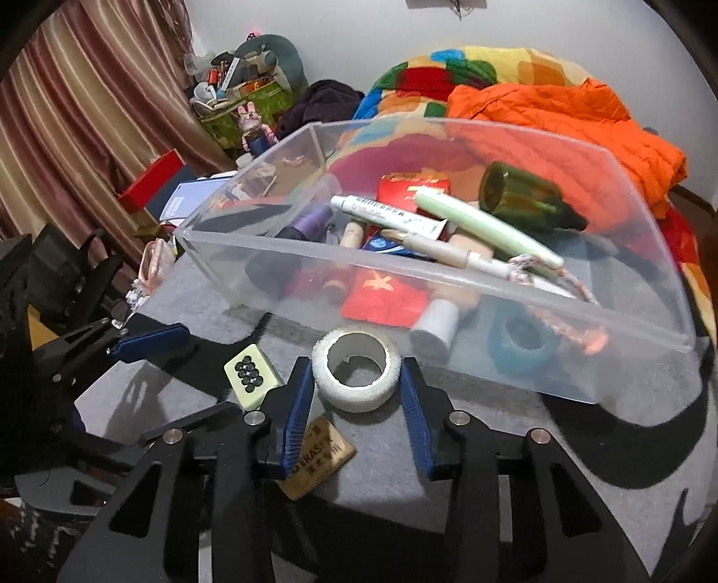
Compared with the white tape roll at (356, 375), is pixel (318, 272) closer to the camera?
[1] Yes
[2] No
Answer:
[1]
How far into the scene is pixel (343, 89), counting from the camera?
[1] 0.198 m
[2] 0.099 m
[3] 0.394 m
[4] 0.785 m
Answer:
[4]
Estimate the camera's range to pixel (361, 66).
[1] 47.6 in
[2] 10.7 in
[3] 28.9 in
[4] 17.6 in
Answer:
[1]
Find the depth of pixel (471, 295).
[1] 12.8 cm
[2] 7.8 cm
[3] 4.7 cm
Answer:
[2]
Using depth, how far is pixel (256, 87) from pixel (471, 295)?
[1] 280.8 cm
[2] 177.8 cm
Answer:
[2]
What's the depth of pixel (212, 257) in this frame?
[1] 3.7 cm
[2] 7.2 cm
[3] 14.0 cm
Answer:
[3]
